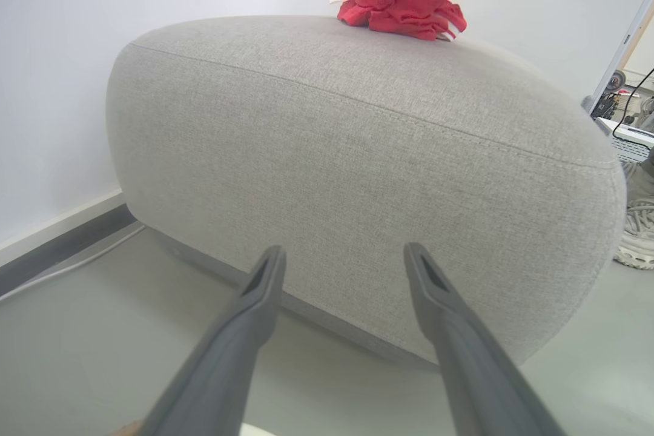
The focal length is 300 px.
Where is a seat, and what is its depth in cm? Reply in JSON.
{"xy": [350, 151], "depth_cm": 23.8}
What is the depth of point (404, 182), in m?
0.23
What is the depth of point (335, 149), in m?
0.24
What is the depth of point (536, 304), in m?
0.23
